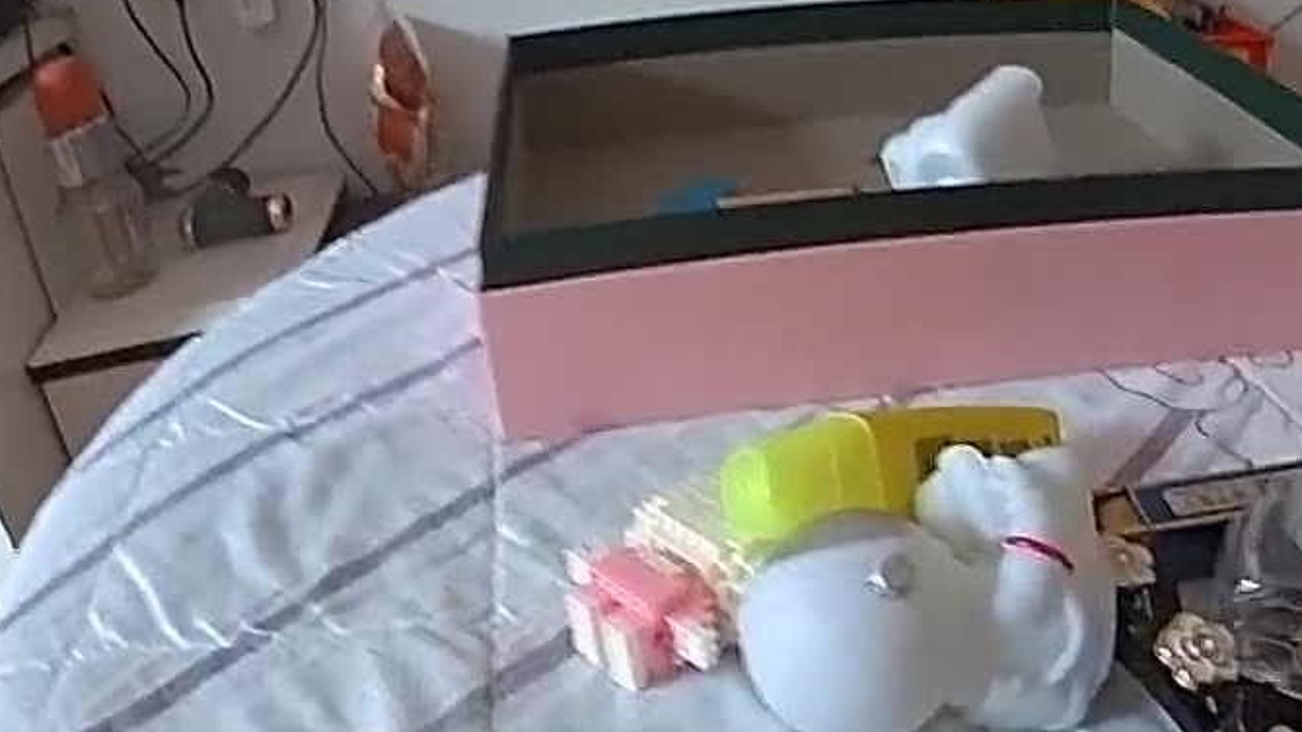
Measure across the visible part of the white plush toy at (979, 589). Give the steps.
True span ≈ 6.8 cm
Edge pixels: (740, 611), (1113, 578)
Span in the image = sqrt((1113 - 740)^2 + (611 - 578)^2) = 374 px
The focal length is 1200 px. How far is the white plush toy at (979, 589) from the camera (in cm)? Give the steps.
Depth = focal length * true span / span in the image = 1200 * 6.8 / 374 = 21.8 cm
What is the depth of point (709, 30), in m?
0.482
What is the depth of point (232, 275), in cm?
117.8
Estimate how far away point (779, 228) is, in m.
0.300
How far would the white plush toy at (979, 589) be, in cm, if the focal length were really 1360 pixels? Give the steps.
Depth = focal length * true span / span in the image = 1360 * 6.8 / 374 = 24.7 cm
